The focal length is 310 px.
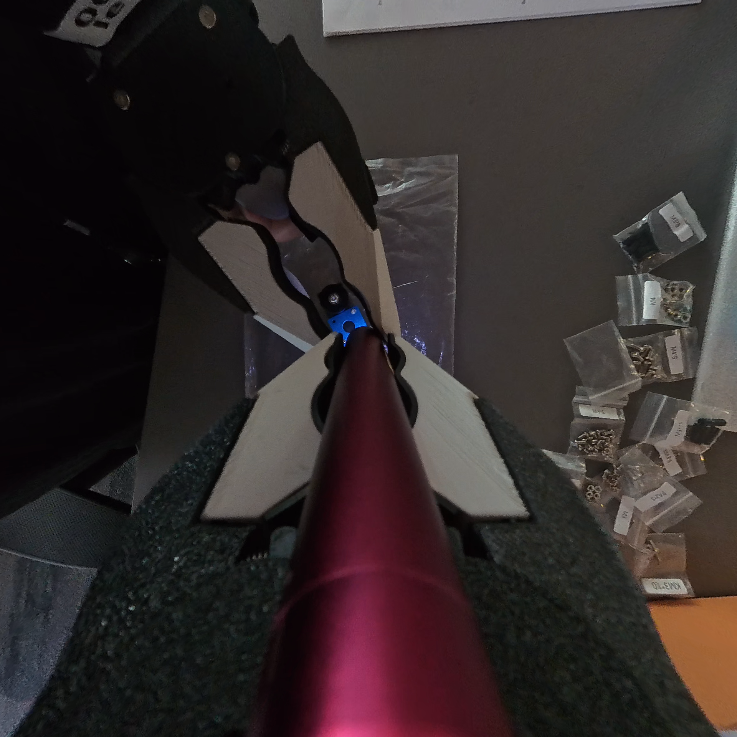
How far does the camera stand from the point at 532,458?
7.5cm

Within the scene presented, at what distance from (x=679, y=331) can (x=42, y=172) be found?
1.438ft

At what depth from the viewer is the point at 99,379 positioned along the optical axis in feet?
0.808

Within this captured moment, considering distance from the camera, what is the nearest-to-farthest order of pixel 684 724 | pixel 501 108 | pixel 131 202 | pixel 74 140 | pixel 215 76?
pixel 684 724
pixel 215 76
pixel 74 140
pixel 131 202
pixel 501 108

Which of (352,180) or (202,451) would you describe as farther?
(352,180)

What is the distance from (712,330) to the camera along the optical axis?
24.1cm

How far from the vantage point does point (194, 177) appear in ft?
0.416

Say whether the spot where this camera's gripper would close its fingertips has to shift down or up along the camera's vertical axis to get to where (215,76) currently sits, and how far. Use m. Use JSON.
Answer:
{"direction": "up", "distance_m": 0.094}

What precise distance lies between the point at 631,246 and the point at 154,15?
0.312 metres

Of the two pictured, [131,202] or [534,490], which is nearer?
[534,490]

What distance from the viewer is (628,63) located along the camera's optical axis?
0.780 ft

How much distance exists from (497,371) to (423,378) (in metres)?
0.176

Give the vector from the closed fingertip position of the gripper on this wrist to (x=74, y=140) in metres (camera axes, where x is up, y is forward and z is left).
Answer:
(0.116, 0.025, 0.168)

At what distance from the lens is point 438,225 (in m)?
0.251

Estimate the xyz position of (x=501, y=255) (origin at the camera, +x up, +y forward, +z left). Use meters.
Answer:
(0.091, 0.250, -0.108)

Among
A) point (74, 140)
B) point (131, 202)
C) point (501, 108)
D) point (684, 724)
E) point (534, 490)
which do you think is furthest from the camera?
point (501, 108)

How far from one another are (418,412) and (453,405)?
0.011m

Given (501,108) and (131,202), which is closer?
(131,202)

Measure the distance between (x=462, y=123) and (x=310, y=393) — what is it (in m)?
0.269

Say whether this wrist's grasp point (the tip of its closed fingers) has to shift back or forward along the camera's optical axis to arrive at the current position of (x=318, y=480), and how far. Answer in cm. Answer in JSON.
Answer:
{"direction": "back", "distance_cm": 9.3}

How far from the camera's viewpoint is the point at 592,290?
24.8cm

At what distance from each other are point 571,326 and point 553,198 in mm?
103

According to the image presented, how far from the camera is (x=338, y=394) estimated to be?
3.43 inches

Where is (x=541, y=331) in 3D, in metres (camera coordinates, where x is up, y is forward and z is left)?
(0.030, 0.252, -0.141)

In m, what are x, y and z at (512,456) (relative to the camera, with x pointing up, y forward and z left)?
(-0.022, 0.076, -0.035)

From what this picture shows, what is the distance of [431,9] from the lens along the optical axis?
0.794ft

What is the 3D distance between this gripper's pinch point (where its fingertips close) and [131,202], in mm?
212
